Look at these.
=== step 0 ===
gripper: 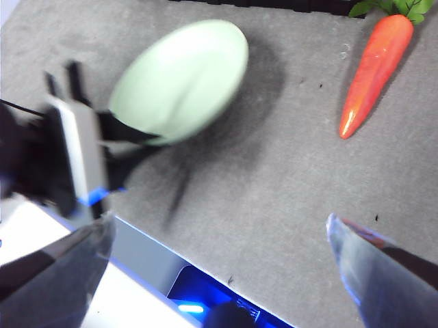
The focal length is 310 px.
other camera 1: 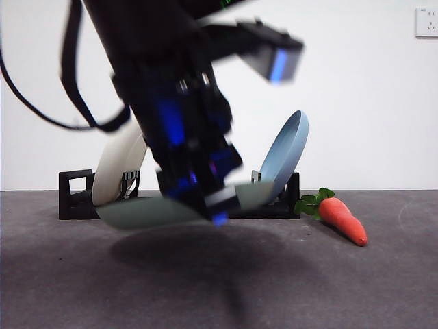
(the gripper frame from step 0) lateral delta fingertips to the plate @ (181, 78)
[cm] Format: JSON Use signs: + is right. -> {"right_cm": -5.8}
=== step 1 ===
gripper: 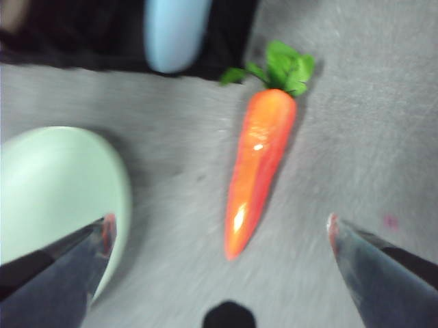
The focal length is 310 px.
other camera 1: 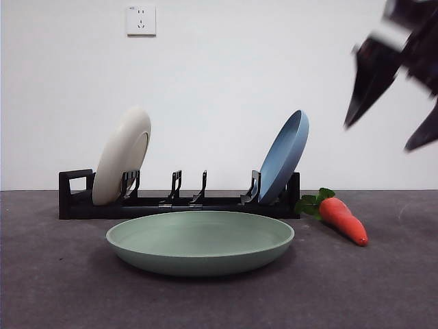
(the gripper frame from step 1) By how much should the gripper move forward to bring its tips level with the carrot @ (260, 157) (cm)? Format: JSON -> {"answer_cm": 11.2}
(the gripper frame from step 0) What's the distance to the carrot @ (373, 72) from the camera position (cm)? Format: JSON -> {"answer_cm": 31.9}
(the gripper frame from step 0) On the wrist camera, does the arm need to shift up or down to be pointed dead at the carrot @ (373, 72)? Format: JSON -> {"answer": "up"}
